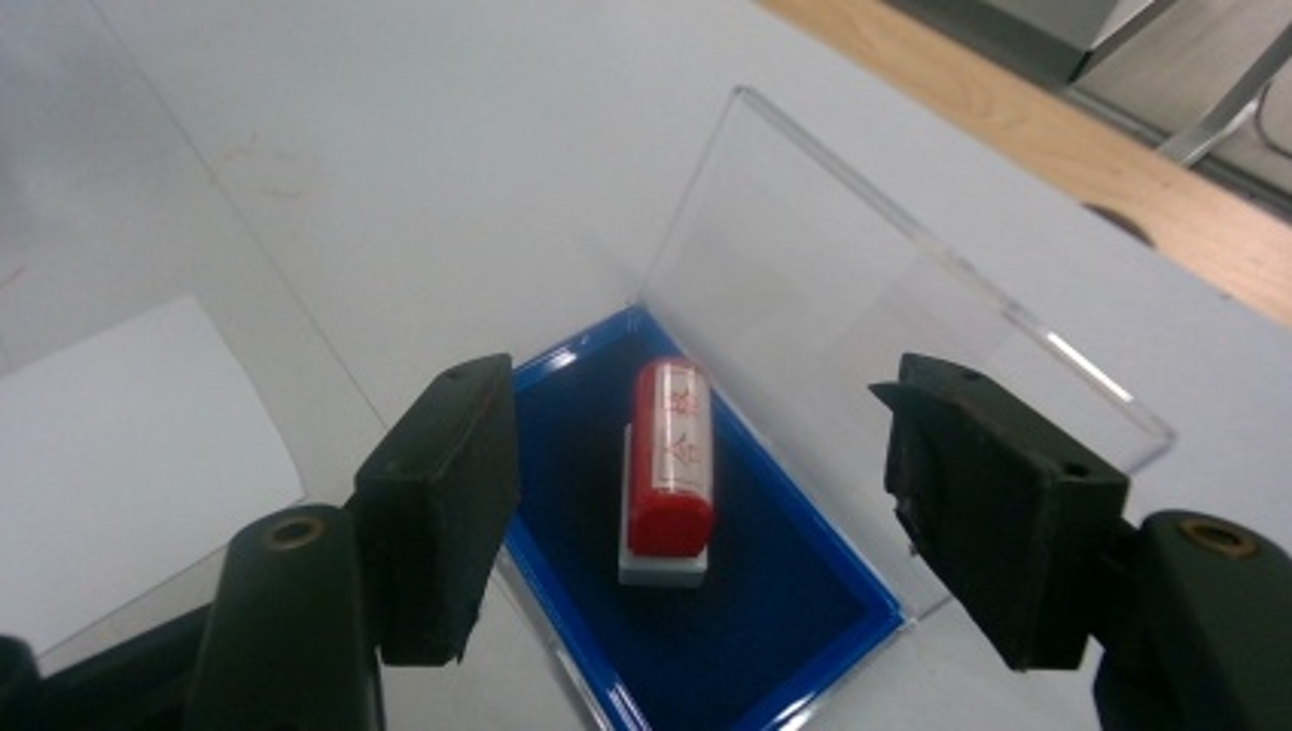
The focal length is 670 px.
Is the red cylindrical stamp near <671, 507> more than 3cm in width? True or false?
false
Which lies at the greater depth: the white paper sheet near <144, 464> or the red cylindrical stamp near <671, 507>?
white paper sheet
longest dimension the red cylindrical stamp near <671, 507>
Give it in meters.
0.049
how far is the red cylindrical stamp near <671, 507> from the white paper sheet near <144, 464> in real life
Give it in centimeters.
18.4
